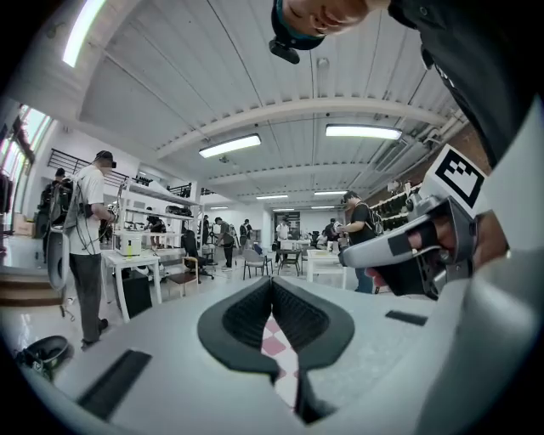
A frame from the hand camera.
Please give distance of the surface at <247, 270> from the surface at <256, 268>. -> My estimate is 0.20 metres.
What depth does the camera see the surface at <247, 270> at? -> 2.79 metres or so.
